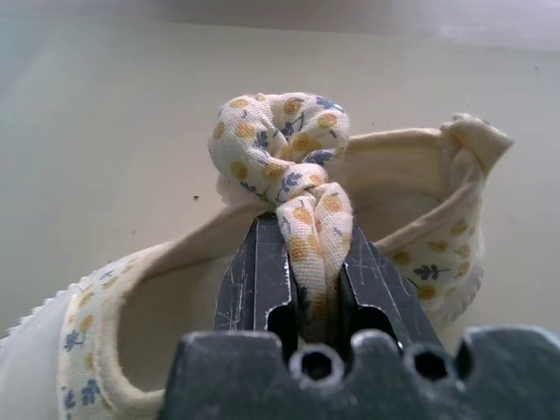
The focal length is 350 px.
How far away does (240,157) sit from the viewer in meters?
0.087

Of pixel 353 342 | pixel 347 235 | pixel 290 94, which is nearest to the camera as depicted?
pixel 353 342

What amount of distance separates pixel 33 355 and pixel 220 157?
8.0 centimetres

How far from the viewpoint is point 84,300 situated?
105 millimetres

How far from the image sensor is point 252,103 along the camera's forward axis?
98mm

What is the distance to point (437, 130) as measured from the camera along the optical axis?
0.354 ft

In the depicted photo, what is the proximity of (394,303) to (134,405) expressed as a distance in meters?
0.068

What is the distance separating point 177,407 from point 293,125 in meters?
0.073

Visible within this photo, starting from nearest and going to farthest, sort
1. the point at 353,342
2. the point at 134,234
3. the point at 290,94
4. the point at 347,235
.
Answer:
1. the point at 353,342
2. the point at 347,235
3. the point at 290,94
4. the point at 134,234

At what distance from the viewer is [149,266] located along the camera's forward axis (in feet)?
0.348

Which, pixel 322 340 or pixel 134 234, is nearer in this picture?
pixel 322 340

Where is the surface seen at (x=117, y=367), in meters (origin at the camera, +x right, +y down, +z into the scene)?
(-0.042, 0.042, 0.091)

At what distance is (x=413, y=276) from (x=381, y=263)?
0.047 m

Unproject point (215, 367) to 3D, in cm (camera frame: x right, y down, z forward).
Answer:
(-0.8, 2.1, 4.5)

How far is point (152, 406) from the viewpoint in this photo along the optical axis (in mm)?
83

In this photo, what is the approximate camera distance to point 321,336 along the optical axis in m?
0.067

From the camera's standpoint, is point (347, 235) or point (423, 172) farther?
point (423, 172)

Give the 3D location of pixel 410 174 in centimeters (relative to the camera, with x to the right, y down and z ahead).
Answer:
(4.4, -1.1, 11.2)

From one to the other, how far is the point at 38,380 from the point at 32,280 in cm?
9.2

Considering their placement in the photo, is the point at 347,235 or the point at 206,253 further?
the point at 206,253

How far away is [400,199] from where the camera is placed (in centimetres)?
11.4

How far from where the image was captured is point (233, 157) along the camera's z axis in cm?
9.0
